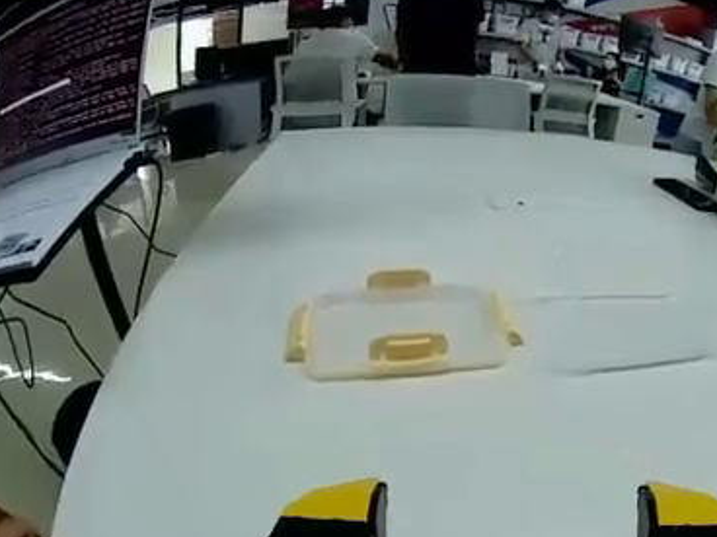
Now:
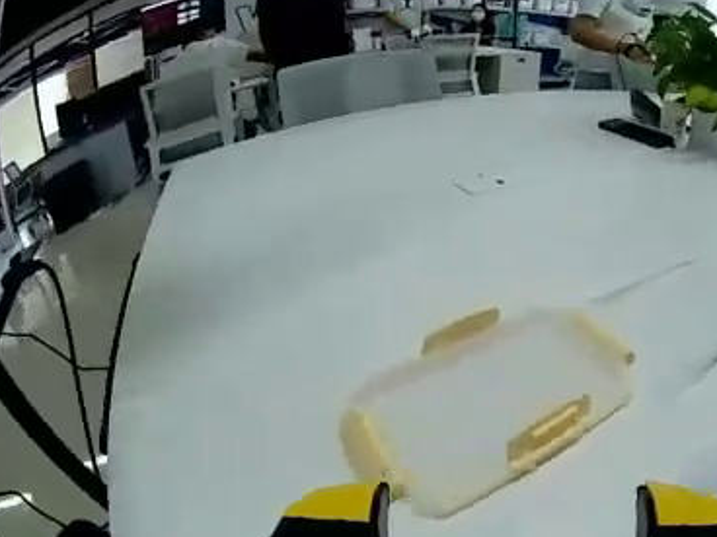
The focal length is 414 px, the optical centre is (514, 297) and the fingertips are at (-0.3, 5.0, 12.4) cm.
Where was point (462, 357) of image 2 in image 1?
[396, 301]
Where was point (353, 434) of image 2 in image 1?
[296, 320]
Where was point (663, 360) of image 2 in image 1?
[552, 351]
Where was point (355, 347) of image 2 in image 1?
[333, 276]
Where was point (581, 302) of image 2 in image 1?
[517, 294]
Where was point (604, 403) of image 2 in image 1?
[471, 358]
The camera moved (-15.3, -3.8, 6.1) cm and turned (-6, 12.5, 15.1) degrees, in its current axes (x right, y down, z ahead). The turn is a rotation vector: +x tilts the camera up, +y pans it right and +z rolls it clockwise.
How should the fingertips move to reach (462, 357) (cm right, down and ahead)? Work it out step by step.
Match in image 1: (396, 301)
Lens distortion: small
With the camera's turn undone = (396, 301) rotated by (6, -12.5, -15.1) degrees = (291, 302)
Disparity in x = 291 − 462 = -171 px
Pixels from centre = 291 − 514 = -223 px
Depth = (focal length × move right − pixels from centre × move ahead) / disparity = (414 × (-15.3) − (-223) × 6.1) / (-171) = (-6334.2 − (-1360.3)) / (-171) = -4973.9 / (-171) = 29.1 cm
Right of the camera = (x − centre x) × depth / focal length = (462 − 514) × 29.1 / 414 = -3.7 cm
Down from the camera = (y − centre y) × depth / focal length = (357 − 297) × 29.1 / 414 = 4.2 cm
From the fingertips = (right, down, depth) − fingertips = (-3.7, 4.2, 29.1) − (-0.3, 5.0, 12.4) = (-3.4, -0.8, 16.7) cm
Would the fingertips close on that exact spot? no
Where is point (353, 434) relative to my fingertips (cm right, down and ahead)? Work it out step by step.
Match in image 1: (296, 320)
Lens distortion: too large to triangulate
Depth ≈ 23.5 cm
Right of the camera ≈ -10.0 cm
Down from the camera ≈ 8.6 cm
From the fingertips = (right, down, depth) − fingertips = (-10.0, 8.6, 23.5) − (-0.3, 5.0, 12.4) = (-9.7, 3.6, 11.1) cm
Would the fingertips close on that exact spot? no
